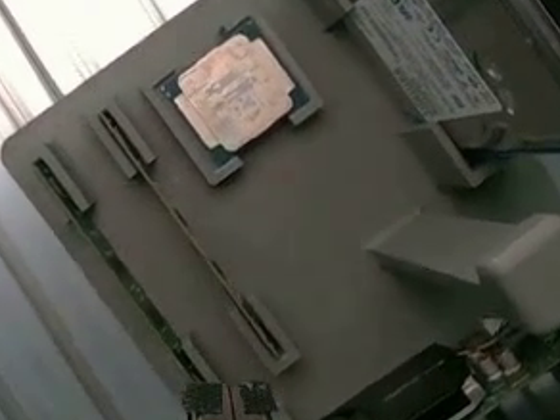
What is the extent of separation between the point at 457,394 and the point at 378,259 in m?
0.082

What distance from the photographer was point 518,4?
226 millimetres

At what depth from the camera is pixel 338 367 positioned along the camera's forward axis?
1.205 ft

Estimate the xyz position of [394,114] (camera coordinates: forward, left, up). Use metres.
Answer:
(0.366, -0.053, 0.046)

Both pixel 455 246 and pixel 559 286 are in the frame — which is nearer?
pixel 559 286

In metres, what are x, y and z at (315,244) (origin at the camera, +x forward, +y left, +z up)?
(0.364, -0.016, -0.016)

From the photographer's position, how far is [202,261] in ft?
1.168

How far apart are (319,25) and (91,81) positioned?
111 mm

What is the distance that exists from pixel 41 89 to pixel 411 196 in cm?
18.4

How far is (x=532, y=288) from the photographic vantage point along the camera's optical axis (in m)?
0.238

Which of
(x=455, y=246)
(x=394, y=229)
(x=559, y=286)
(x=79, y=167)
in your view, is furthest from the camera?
(x=394, y=229)

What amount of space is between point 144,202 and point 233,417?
22.5 cm

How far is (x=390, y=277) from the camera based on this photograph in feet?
1.215

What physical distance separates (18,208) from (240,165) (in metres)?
0.109

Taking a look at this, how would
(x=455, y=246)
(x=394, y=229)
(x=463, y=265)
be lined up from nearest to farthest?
(x=463, y=265)
(x=455, y=246)
(x=394, y=229)

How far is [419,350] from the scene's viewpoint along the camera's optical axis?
1.226ft

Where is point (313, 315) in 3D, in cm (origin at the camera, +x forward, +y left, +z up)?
(36.5, -1.5, -5.0)

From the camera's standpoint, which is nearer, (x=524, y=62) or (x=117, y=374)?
(x=524, y=62)

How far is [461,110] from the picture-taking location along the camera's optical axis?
0.307m

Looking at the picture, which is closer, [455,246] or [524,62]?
[524,62]

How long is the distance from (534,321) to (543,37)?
84 mm

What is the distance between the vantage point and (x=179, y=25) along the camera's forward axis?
351 mm

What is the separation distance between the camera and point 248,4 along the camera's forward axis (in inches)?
13.96
